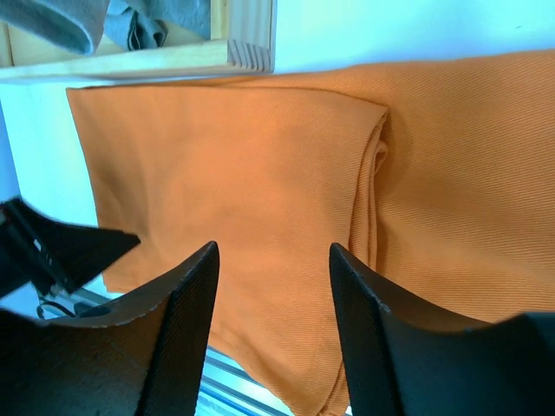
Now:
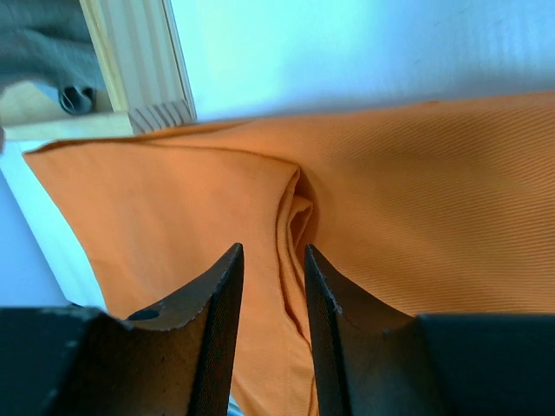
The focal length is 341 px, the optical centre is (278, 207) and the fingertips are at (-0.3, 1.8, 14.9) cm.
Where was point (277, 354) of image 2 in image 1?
[312, 305]
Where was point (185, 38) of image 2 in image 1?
out of view
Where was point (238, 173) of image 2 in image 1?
[322, 113]
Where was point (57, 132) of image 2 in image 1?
[125, 63]
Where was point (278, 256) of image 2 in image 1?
[353, 196]
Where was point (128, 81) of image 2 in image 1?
[234, 12]
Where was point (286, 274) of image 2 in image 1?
[358, 210]
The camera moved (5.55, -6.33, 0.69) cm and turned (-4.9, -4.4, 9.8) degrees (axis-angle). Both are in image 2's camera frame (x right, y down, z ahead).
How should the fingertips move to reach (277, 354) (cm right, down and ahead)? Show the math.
Match in image 1: (312, 305)
Lens distortion: small
Without the rotation = (312, 305) rotated by (4.9, 4.4, -9.8) degrees = (351, 266)
Parallax in y = 266 - 354 = -88 px
Pixels from centre = 266 - 207 = 59 px
Depth = (focal length · move down - pixels from centre · move ahead) / parallax = (341 · (-6.33) - 59 · 0.69) / (-88) = (-2158.53 - 40.71) / (-88) = -2199.24 / (-88) = 25.0 cm
Right of the camera = (x - centre x) · depth / focal length = (277 - 278) · 25.0 / 341 = -0.1 cm
Down from the camera = (y - centre y) · depth / focal length = (354 - 207) · 25.0 / 341 = 10.8 cm
From the fingertips = (right, down, depth) - fingertips = (-0.1, 10.8, 25.0) - (-0.3, 1.8, 14.9) = (0.2, 9.0, 10.1) cm
If I closed now, would that point be between the fingertips? no
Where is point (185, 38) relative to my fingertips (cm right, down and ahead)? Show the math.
Match in image 1: out of view, so can't triangulate
Depth by eye ≈ 22.2 cm
Right of the camera ≈ -6.2 cm
Down from the camera ≈ -11.1 cm
From the fingertips = (right, down, depth) - fingertips = (-6.2, -11.1, 22.2) - (-0.3, 1.8, 14.9) = (-5.9, -12.9, 7.3) cm
If I closed now, would that point be between the fingertips? no
